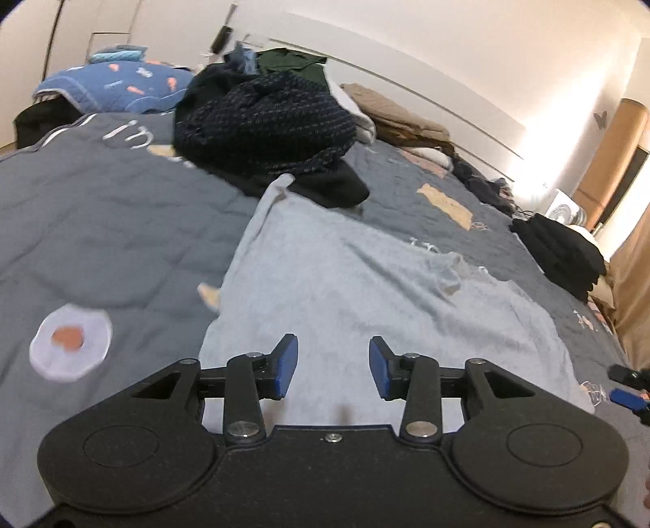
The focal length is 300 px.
- the spot at (x=538, y=206) vs the spot at (x=309, y=418) farther: the spot at (x=538, y=206)
- the spot at (x=292, y=18) vs the spot at (x=109, y=327) farther: the spot at (x=292, y=18)
- the spot at (x=253, y=273) vs the spot at (x=401, y=60) farther: the spot at (x=401, y=60)
- the spot at (x=163, y=68) distance from viewpoint: 74.0 cm
